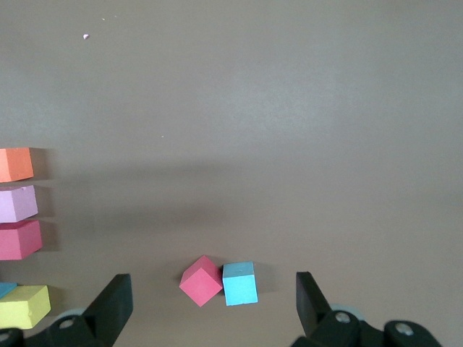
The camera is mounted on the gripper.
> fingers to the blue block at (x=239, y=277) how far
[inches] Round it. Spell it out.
sixteen inches
